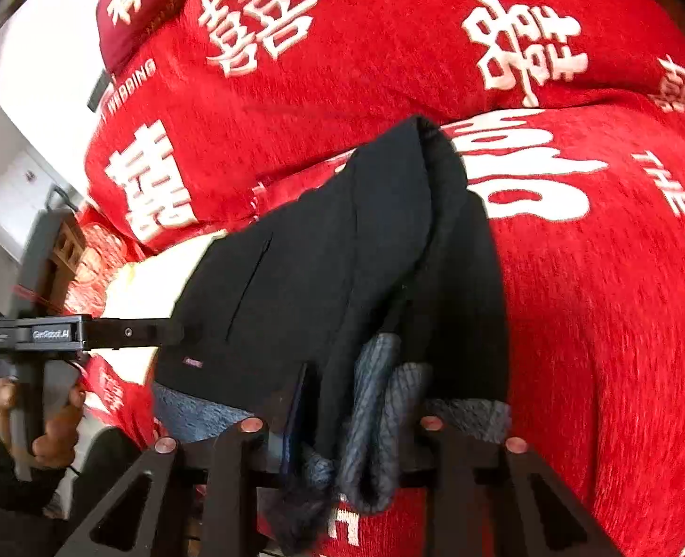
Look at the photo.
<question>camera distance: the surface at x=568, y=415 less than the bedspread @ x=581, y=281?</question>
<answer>yes</answer>
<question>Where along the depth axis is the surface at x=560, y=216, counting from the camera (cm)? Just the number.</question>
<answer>15.3</answer>
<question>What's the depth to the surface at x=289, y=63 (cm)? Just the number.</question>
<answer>36.7</answer>
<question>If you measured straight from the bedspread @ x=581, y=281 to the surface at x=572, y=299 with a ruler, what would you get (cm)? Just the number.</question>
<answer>1.3</answer>
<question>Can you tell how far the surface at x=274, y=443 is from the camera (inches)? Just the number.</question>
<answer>2.8</answer>
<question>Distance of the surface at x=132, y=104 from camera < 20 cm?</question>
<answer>no</answer>
